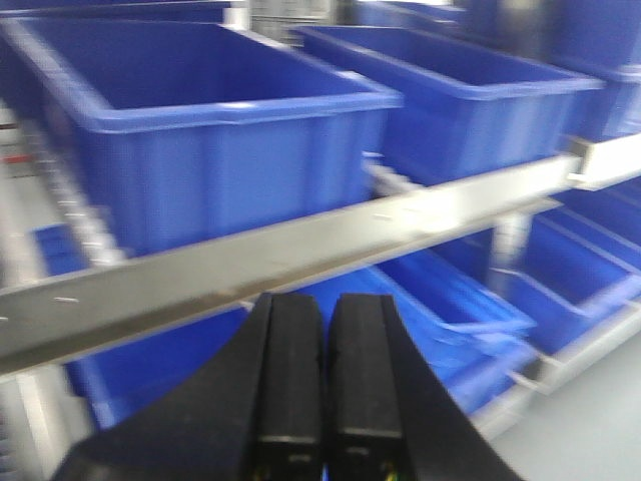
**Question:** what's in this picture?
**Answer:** A wrist-camera view of blue open-topped bins on a rack with pale rails, with more blue bins below and two dark gripper fingers at the bottom.

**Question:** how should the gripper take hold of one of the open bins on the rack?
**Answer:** Grip it by the upper rim on one wall and keep it level so anything inside doesn't spill.

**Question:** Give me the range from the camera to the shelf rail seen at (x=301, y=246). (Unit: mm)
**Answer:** ~621 mm

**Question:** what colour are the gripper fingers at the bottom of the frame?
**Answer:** They're black.

